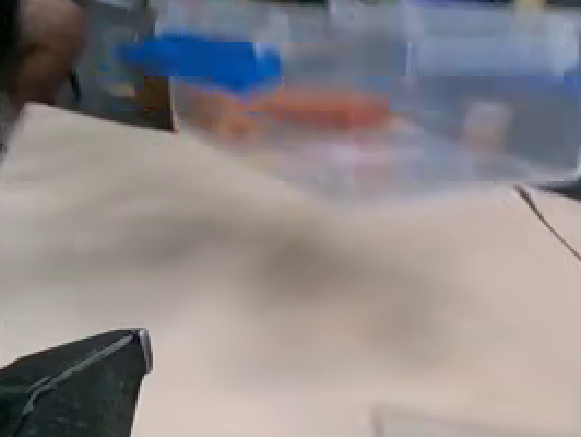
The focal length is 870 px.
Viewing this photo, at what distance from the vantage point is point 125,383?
0.321ft

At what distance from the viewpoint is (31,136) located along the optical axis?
563 mm

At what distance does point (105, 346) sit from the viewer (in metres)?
0.095

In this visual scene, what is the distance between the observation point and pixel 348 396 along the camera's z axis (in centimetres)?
35.4

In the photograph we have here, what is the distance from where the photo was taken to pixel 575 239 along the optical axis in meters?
0.605

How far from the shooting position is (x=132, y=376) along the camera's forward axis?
10.0 centimetres

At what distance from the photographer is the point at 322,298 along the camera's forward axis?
1.426ft

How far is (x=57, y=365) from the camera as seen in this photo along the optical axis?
0.085m

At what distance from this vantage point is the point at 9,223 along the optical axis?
0.440 metres
